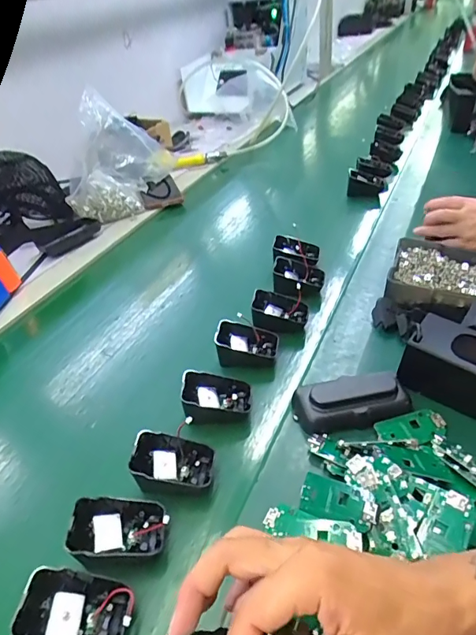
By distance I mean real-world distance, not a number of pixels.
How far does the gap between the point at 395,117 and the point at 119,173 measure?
29.36 inches

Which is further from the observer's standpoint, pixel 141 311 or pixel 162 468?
pixel 141 311

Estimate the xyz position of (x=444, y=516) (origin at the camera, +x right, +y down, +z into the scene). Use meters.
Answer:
(0.147, 0.142, 0.321)

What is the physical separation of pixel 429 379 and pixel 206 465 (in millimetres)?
228

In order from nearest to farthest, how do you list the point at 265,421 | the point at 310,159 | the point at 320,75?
the point at 265,421 → the point at 310,159 → the point at 320,75

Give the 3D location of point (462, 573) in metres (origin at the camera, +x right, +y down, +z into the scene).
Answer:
(0.122, 0.140, 0.245)

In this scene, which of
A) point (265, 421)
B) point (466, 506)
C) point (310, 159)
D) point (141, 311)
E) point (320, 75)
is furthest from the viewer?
point (320, 75)

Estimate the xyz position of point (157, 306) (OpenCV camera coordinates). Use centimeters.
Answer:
(-11.1, -1.5, 61.7)

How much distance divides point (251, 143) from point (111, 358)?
0.735 meters

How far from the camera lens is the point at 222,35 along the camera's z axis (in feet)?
4.850

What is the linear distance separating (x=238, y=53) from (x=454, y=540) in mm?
1446

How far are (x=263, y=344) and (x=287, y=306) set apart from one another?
0.078 meters

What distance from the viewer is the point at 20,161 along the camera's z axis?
0.782 meters

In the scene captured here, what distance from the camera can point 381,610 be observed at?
0.213 metres

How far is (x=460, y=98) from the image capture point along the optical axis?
3.719 ft

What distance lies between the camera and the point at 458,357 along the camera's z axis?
0.410 metres

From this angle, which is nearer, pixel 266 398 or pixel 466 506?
pixel 466 506

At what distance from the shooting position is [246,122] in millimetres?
1260

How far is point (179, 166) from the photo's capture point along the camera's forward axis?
1.064 metres

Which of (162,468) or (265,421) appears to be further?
(265,421)

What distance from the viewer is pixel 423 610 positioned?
218mm

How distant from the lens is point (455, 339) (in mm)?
430

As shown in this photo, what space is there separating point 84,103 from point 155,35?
645 mm
